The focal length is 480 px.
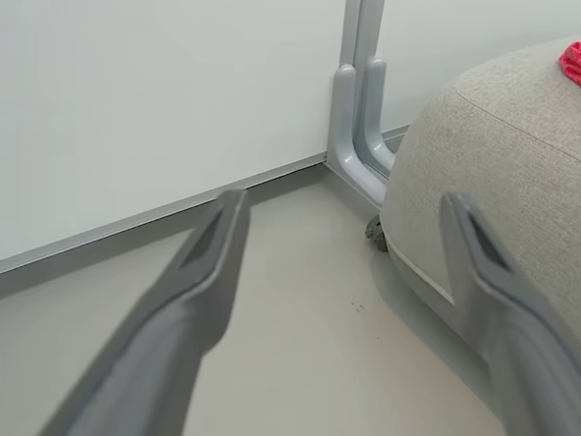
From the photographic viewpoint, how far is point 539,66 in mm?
498

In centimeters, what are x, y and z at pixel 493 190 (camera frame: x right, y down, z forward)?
(19.8, -2.7, 45.4)

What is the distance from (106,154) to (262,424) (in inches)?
14.55

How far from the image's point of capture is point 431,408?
1.885ft

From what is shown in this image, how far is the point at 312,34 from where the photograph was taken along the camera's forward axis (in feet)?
2.203

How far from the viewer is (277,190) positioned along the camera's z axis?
2.807 ft

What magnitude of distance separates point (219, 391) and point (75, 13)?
44.3cm

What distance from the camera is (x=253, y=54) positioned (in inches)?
25.18

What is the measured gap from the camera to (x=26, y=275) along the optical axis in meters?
0.685

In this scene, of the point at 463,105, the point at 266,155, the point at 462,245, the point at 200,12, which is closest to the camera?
the point at 462,245

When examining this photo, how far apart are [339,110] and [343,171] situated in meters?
0.102

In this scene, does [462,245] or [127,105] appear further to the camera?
[127,105]

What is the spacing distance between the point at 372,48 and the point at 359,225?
291 millimetres

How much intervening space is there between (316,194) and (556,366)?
791 millimetres

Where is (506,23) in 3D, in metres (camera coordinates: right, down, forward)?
(0.439, -0.395, 0.912)

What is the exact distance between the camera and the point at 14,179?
56.2 cm

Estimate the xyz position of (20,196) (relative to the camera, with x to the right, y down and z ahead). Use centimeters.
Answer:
(-31.2, -2.5, 57.7)

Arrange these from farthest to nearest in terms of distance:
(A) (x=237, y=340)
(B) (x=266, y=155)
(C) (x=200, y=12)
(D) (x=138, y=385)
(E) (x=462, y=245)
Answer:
(B) (x=266, y=155), (A) (x=237, y=340), (C) (x=200, y=12), (E) (x=462, y=245), (D) (x=138, y=385)

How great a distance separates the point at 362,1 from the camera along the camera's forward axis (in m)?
0.694

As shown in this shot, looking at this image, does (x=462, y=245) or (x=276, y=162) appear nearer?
(x=462, y=245)

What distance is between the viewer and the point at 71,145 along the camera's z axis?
0.575m

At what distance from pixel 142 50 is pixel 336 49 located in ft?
0.966

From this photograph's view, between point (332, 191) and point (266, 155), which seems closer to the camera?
point (266, 155)
